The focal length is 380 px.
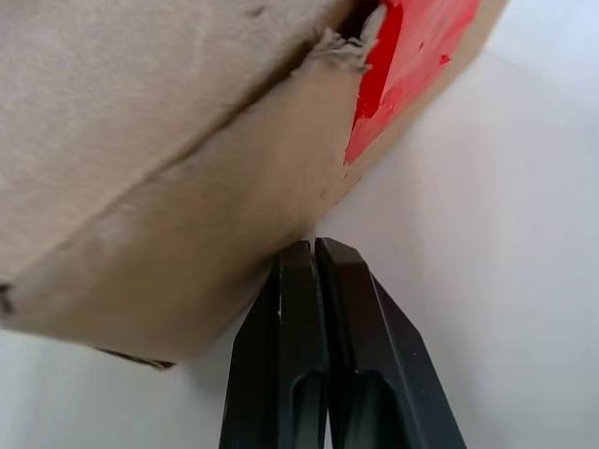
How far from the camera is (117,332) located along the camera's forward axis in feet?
0.203

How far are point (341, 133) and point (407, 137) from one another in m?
0.052

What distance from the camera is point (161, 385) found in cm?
8.6

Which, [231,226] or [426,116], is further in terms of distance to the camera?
[426,116]

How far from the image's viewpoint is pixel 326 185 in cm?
8.5

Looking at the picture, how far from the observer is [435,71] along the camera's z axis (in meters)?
0.097

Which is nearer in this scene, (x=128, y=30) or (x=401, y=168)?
(x=128, y=30)

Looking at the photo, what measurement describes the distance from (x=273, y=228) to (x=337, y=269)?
16mm

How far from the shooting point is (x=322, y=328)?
0.202 ft

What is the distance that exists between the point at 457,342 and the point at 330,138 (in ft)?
0.188

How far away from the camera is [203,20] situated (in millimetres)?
57

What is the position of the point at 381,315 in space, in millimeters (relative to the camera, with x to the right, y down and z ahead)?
(14, 15, 65)

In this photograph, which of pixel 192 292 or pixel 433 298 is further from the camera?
pixel 433 298

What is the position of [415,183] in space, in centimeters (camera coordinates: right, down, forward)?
(3.4, -1.2, 11.0)

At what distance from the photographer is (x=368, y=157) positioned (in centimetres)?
9.9

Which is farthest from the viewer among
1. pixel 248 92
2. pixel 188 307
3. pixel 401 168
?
pixel 401 168

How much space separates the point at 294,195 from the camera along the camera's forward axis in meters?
0.075

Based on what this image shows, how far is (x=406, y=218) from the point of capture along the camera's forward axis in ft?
0.345

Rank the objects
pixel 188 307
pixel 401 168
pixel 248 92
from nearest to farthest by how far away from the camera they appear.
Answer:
pixel 248 92 < pixel 188 307 < pixel 401 168

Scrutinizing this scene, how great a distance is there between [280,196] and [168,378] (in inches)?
2.03

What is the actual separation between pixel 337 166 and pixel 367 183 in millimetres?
29

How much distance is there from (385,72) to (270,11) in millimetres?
26

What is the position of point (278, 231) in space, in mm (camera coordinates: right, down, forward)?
(-4, 1, 81)
